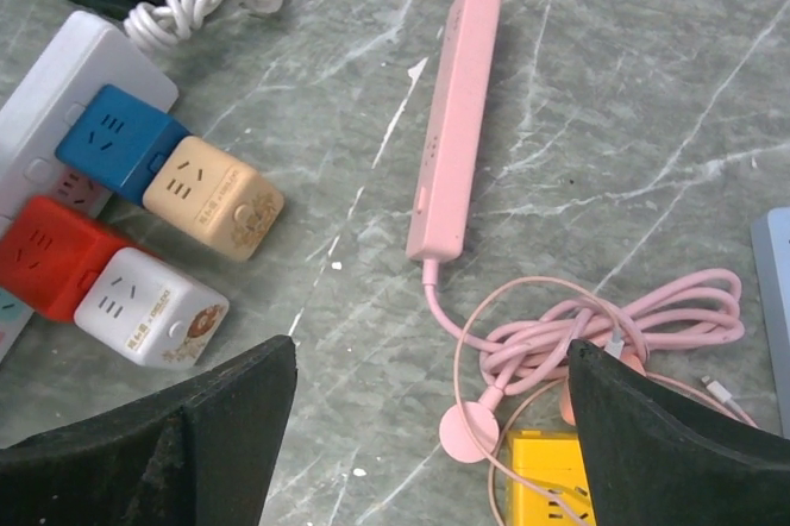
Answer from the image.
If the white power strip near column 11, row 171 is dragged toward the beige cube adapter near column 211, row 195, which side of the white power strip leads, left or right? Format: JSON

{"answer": "right"}

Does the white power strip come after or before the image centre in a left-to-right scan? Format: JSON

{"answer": "before"}

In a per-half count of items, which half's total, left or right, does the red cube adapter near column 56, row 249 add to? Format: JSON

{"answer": "left"}

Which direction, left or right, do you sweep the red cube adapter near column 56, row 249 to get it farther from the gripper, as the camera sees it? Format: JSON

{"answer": "left"}

